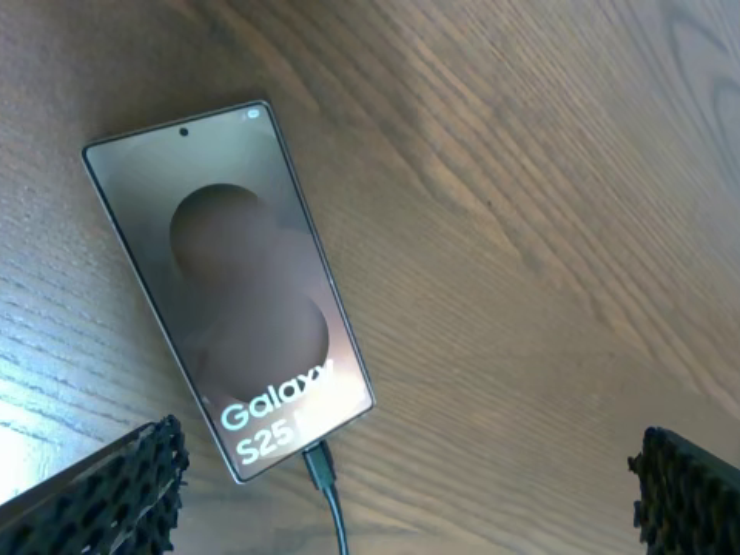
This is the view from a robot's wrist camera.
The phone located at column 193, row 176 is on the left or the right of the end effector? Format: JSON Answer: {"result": "left"}
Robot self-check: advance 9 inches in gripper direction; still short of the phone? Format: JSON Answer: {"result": false}
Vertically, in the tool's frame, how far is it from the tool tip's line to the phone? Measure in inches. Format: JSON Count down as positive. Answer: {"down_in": -0.7}
